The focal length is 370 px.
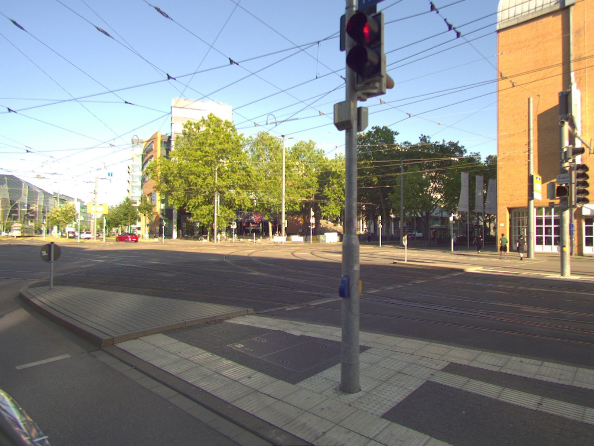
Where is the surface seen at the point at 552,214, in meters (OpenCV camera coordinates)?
(23.11, -0.77, 33.05)

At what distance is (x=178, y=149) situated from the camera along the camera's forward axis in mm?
63549

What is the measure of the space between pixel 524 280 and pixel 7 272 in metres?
17.3

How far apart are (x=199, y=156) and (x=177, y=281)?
157 feet

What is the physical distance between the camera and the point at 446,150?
60.1 meters

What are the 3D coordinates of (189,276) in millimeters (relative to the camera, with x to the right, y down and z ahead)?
(-3483, 1678, 12102)

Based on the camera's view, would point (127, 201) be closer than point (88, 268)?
No

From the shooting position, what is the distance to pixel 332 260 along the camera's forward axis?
20264mm

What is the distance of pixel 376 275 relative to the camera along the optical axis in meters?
12.9

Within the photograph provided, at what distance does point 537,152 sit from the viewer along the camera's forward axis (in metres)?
30.2

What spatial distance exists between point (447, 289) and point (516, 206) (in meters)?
26.4

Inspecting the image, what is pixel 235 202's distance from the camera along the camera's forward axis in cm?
6248

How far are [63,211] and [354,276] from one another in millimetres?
65188

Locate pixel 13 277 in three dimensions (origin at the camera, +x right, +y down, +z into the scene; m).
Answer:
(-8.88, 1.64, 11.77)

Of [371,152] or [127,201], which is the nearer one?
[371,152]

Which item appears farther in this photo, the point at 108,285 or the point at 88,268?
the point at 88,268

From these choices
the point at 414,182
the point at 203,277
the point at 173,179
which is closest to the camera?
the point at 203,277

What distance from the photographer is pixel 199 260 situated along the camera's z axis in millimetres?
20167

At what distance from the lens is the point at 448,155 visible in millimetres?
60043

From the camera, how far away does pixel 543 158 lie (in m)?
30.0

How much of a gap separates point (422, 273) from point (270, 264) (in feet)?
22.6

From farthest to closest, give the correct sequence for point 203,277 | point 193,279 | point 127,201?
point 127,201, point 203,277, point 193,279

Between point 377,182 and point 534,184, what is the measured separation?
3713cm
